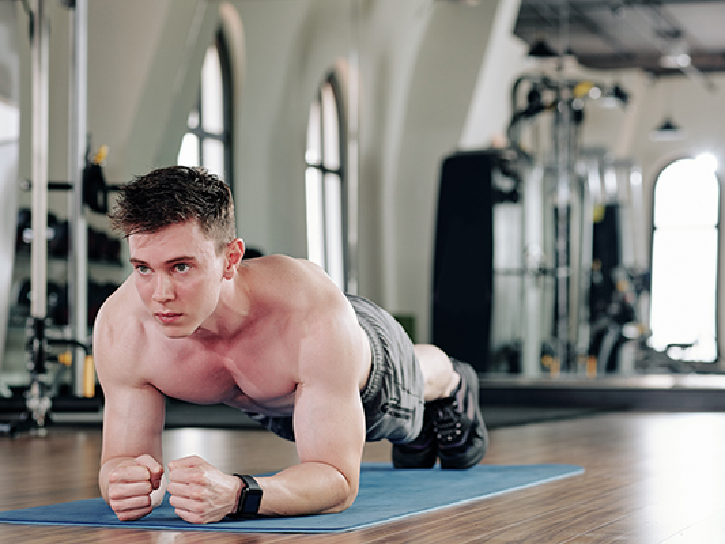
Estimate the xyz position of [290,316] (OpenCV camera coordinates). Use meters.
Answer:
(-0.14, 0.09, 2.04)

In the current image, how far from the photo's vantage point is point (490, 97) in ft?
24.0

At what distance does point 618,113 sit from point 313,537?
222 inches

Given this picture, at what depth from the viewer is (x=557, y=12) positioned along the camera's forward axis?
24.2 ft

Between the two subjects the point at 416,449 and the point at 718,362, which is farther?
the point at 718,362

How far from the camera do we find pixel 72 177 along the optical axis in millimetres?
4860

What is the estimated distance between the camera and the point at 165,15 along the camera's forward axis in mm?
5491

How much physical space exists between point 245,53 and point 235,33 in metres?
0.17

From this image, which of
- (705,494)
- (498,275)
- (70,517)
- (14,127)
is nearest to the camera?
(70,517)

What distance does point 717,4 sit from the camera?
23.8ft

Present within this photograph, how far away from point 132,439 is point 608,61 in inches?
225

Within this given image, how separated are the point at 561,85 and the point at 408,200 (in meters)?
1.33

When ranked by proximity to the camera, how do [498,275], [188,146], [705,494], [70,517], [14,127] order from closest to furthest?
[70,517] < [705,494] < [14,127] < [188,146] < [498,275]

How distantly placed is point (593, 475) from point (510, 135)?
4324mm

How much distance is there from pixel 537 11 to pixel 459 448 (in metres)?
5.13

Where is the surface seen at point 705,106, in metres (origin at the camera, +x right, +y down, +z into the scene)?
(2.17, -1.04, 6.58)

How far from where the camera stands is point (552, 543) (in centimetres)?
181

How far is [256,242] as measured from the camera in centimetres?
619

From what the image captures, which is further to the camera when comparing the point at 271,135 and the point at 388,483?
the point at 271,135

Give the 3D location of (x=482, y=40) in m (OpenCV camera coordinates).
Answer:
(0.86, -1.66, 7.43)

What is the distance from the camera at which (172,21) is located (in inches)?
218

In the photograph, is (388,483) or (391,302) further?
(391,302)

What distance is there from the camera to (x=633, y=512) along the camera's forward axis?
2237mm
